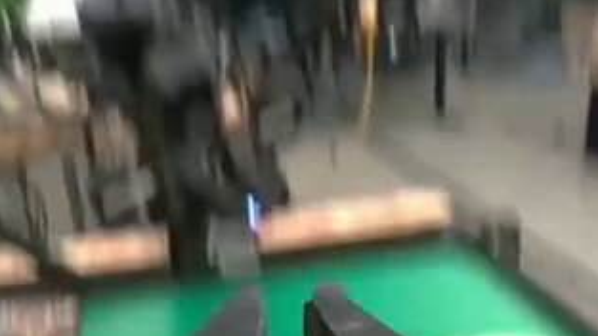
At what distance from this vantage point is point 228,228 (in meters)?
0.730

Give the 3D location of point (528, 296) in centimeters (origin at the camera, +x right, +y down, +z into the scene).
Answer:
(24.4, 14.0, 68.6)

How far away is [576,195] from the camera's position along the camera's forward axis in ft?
10.948

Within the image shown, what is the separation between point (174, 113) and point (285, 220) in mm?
425

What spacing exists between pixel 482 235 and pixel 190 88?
0.499 meters

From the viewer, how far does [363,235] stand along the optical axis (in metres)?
0.808

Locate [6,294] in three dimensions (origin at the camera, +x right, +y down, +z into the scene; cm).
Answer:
(-34.2, 14.8, 68.9)

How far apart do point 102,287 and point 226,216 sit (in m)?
0.173

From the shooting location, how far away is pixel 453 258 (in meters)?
0.782

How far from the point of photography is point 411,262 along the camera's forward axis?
0.771 meters

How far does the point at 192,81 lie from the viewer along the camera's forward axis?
1.435ft

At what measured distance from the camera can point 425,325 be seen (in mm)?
634

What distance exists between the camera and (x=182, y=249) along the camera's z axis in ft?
2.282

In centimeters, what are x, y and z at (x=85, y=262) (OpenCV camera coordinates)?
(-25.9, 11.4, 72.4)

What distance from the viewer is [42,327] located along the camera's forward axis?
625 mm
